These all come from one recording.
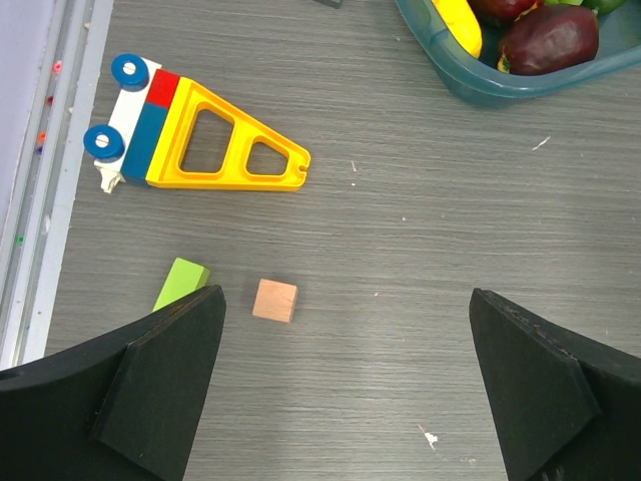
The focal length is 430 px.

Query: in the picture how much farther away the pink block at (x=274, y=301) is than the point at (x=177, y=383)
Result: 9.2 inches
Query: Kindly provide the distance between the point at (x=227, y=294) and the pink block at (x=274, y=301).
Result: 2.1 inches
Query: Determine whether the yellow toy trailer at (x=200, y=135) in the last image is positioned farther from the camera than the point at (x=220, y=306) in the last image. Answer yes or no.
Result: Yes
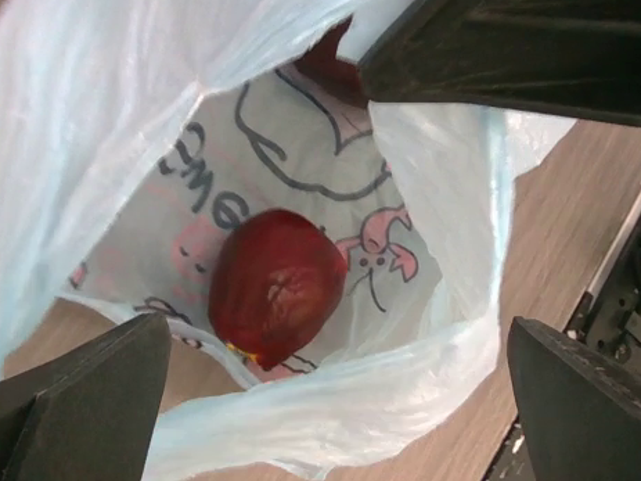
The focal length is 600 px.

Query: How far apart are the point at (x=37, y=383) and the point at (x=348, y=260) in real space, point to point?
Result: 12.3 inches
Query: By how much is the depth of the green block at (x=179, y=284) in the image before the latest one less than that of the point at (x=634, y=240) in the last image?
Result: 4.8 inches
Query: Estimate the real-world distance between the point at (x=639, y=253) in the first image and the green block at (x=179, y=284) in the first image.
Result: 16.4 inches
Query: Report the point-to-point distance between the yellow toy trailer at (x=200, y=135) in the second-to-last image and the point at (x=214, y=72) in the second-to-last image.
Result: 2.6 inches
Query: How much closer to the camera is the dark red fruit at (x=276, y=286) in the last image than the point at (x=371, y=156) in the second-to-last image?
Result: 3.2 inches
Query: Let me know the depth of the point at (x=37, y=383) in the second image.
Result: 3.9 inches
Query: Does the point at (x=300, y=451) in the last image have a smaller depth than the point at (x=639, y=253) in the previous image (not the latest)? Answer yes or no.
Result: Yes
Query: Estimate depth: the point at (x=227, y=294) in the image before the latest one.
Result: 14.9 inches
